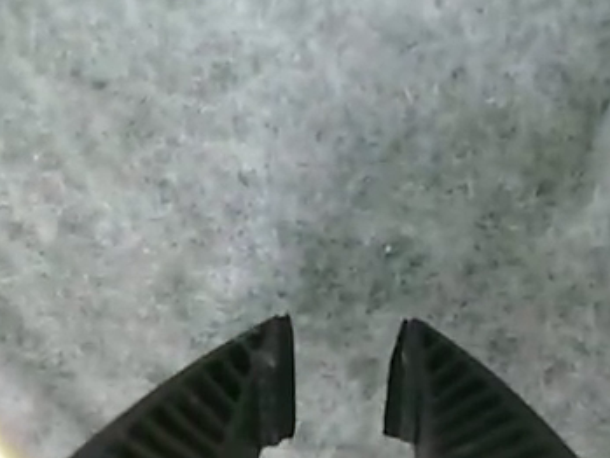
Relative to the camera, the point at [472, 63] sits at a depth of 12.4 centimeters.
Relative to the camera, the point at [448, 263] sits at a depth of 13.0 centimeters.
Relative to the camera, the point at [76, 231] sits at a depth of 13.3 centimeters.
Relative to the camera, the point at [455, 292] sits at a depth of 13.1 centimeters.
